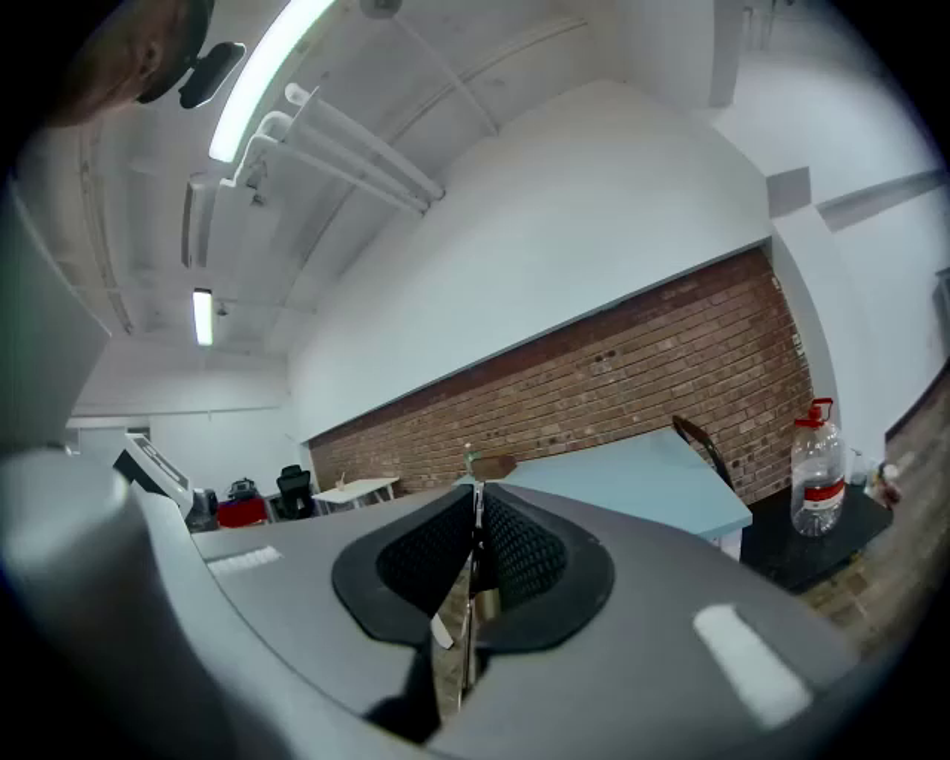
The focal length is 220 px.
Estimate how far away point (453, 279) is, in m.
1.392
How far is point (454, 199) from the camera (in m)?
1.399
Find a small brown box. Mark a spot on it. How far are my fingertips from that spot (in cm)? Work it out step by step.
Where the fingertips would meet: at (463, 479), depth ≈ 10.7 cm
Small brown box: at (493, 468), depth ≈ 110.5 cm
Forward = object depth - fingertip depth = 110.5 - 10.7 = 99.8 cm
Right of the fingertips ≈ 9.4 cm
Down from the fingertips ≈ 43.5 cm
Distance = √(forward² + right² + down²) = √(99.8² + 9.4² + 43.5²) = 109.3 cm
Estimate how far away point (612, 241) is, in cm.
88.9
